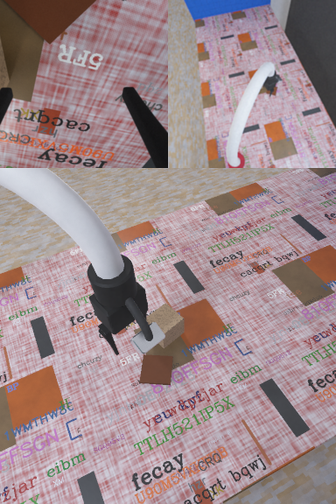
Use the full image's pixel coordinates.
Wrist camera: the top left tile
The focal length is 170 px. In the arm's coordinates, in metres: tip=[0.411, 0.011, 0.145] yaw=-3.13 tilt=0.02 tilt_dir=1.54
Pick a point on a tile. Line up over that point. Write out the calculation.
Tile: pixel (50, 4)
Going straight down, the gripper lands at: (67, 51)
Gap right in the image ~ -0.014 m
Gap up in the image ~ 0.042 m
Image right, in the arm's axes = (cos(yaw), sin(yaw)) = (cos(-3.13), sin(-3.13)) = (-1.000, -0.012)
Image up, in the arm's axes = (-sin(yaw), cos(yaw)) = (0.012, -1.000)
Move = gap right * image right + gap up * image up = -0.014 * (-1.000, -0.012) + 0.042 * (0.012, -1.000) = (0.015, -0.042) m
Goal = tip + move = (0.411, 0.011) + (0.015, -0.042) = (0.426, -0.031) m
Distance to move = sqrt(0.015**2 + (-0.042)**2) = 0.045 m
Lined up already (within 0.02 m)? 0.045 >= 0.02, so no
